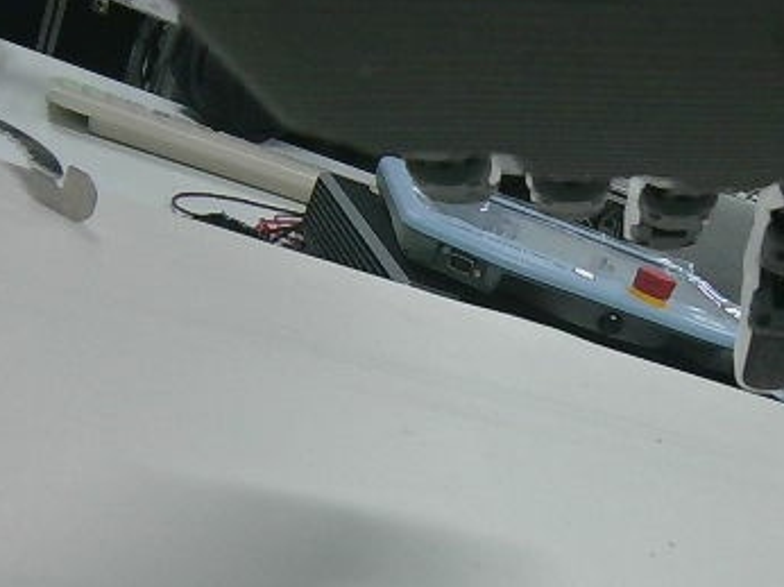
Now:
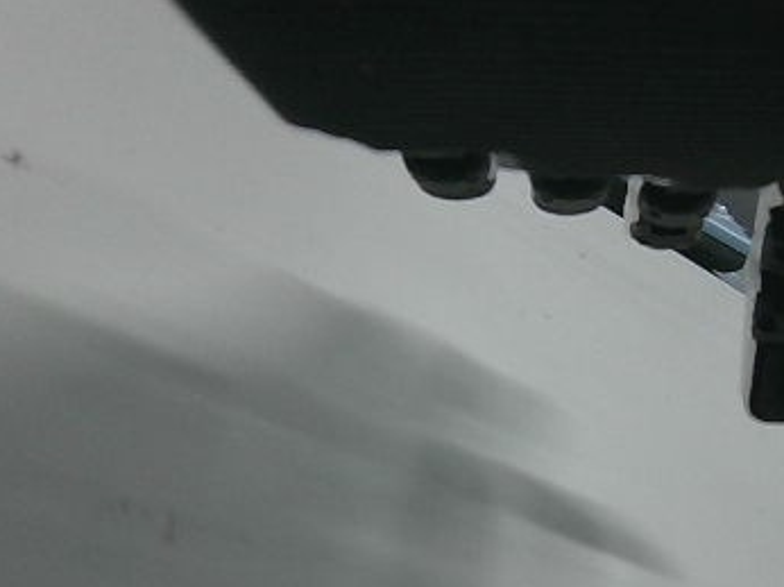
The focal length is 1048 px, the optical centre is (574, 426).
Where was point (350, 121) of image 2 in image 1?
on the gripper
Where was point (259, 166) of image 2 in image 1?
[608, 523]
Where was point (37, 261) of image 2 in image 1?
out of view
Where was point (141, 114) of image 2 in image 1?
[522, 515]
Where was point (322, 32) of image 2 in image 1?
on the gripper
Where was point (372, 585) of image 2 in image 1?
out of view
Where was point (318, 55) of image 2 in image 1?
on the gripper
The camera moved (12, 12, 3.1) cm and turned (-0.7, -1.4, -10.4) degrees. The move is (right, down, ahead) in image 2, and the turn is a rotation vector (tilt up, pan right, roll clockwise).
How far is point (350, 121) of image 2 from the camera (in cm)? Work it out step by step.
Same point in image 1: it moves with the camera, so can't triangulate
Estimated depth ≈ 9.2 cm
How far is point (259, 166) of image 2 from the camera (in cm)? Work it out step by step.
Same point in image 1: (608, 523)
Lens distortion: small
With the camera's turn undone = (608, 523) rotated by (0.7, 1.4, 10.4) degrees = (617, 517)
Parallax in x = 617 - 259 = 358 px
Pixels from centre = 617 - 574 = 43 px
Depth = (focal length * move right - pixels from centre * move ahead) / parallax = (1048 * 12 - 43 * 3.1) / 358 = (12576 - 133.3) / 358 = 12442.7 / 358 = 34.8 cm
